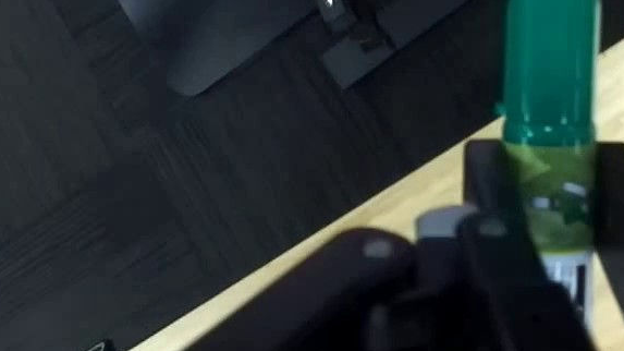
Which is farther out, the green marker seen at column 551, row 120 or pixel column 12, row 331?
Answer:
pixel column 12, row 331
I want to know how far pixel column 566, row 12 is from the camera. In m, please.
Answer:
0.152
Is pixel column 510, row 142 or is pixel column 291, row 205 the farther one from the camera?
Answer:
pixel column 291, row 205
Along the viewing direction, how far away is pixel column 114, row 136? In m, please.
Answer:
1.458
i need the depth for pixel column 464, row 133
In m, please.
Answer:
1.261
